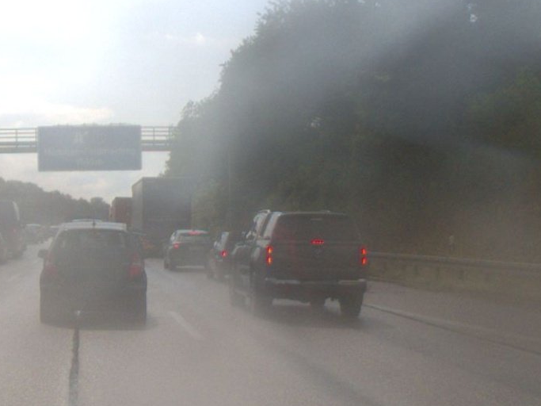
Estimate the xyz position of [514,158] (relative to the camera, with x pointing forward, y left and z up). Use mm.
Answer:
(52289, -9596, 1658)

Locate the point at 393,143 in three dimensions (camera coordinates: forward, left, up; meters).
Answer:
(57.02, -5.32, 2.46)

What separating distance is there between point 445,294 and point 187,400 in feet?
65.4

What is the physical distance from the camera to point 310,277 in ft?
71.3

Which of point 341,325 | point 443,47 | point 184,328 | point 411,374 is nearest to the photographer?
point 411,374

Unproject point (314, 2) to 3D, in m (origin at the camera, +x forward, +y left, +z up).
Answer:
(79.50, -2.60, 11.67)

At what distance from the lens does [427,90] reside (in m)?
54.8

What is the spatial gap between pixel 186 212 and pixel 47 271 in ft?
151

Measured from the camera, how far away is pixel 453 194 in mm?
53526

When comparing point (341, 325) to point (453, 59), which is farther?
point (453, 59)

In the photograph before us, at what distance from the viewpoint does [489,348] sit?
16630 millimetres

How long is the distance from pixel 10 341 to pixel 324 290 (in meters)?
6.36

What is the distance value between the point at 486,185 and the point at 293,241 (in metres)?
30.7

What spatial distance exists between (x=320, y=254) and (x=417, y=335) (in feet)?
9.80

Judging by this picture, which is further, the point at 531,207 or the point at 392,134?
the point at 392,134

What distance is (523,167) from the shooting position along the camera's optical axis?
51.8 meters

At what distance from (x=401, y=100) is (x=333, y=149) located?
687 inches

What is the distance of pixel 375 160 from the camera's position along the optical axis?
60.5 metres

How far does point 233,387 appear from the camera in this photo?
1237 cm

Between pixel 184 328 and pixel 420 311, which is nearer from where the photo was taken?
pixel 184 328

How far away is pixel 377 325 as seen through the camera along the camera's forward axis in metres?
20.9

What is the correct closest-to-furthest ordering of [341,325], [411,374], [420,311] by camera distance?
[411,374]
[341,325]
[420,311]

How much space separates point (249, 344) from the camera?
1706cm
